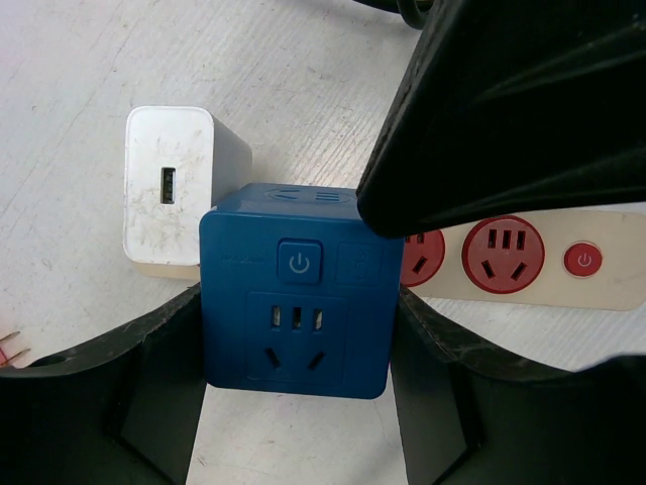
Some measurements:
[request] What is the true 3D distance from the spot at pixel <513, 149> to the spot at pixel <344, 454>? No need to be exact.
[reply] 21 centimeters
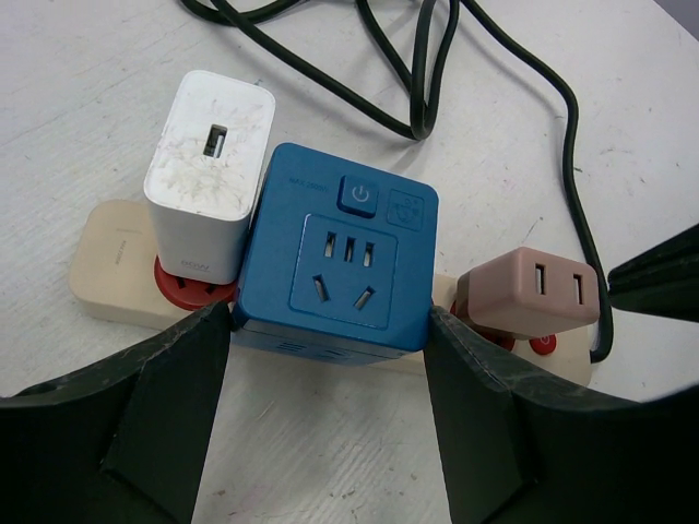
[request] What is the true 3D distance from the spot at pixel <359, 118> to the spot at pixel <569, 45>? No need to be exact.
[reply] 23 centimeters
